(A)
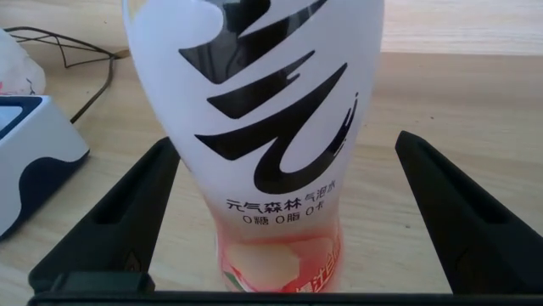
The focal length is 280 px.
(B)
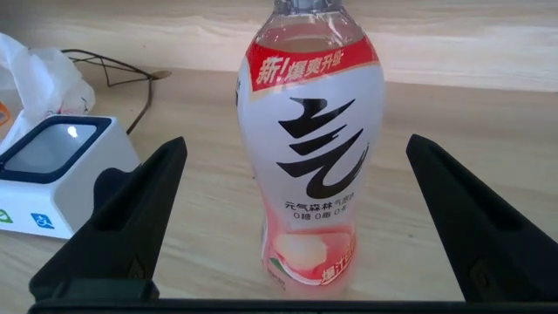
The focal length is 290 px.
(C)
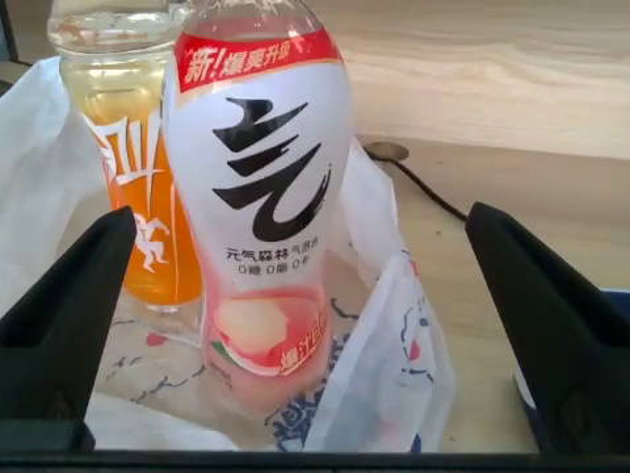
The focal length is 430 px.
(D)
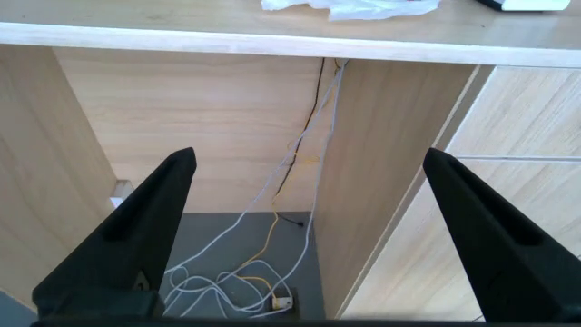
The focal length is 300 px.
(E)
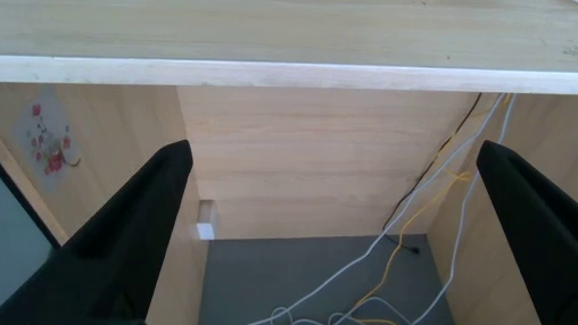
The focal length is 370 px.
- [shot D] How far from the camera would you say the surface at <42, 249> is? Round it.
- about 28 inches
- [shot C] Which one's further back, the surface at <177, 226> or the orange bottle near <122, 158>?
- the surface at <177, 226>
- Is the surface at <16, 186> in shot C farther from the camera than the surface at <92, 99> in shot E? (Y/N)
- N
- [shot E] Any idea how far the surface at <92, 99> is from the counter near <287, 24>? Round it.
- about 11 inches
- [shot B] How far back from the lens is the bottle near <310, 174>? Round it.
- about 5 inches
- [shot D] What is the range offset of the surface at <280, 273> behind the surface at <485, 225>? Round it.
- about 39 inches
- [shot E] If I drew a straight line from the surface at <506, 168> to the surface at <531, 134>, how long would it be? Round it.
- about 30 inches
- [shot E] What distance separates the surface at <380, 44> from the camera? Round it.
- about 11 inches
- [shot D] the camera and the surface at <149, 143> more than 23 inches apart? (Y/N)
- Y
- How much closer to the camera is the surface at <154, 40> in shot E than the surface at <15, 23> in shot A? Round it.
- 12 inches
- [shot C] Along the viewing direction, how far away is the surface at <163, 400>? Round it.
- about 8 inches
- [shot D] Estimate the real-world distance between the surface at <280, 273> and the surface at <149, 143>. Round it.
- about 25 inches
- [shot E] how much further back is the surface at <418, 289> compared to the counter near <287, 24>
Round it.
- about 33 inches
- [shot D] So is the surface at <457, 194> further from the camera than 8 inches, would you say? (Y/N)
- N
